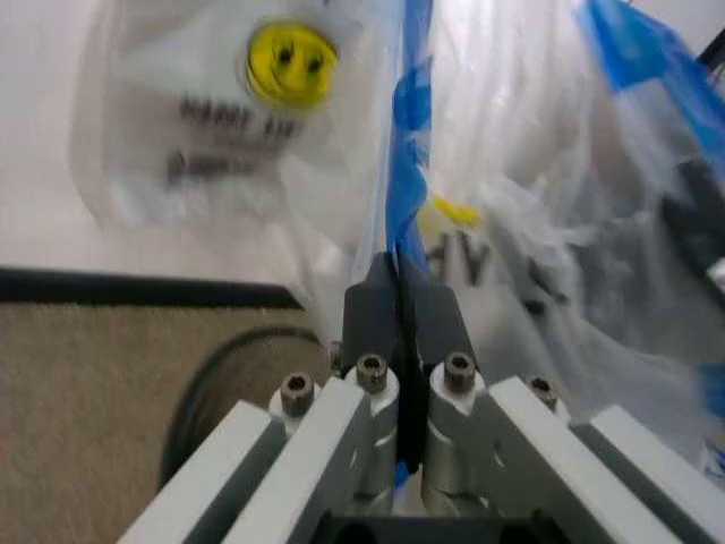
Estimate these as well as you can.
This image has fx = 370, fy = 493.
If I'm looking through this camera, how far away is pixel column 198, row 177? Tell me briefly.
=> The depth of pixel column 198, row 177 is 42.5 centimetres.
Is the gap between the camera and pixel column 99, row 500 smaller than 30 centimetres?
=> No
From pixel column 320, row 133, how far is pixel column 108, row 198? Answer in a sentence.
=> The distance separating pixel column 320, row 133 and pixel column 108, row 198 is roughly 23.8 centimetres.
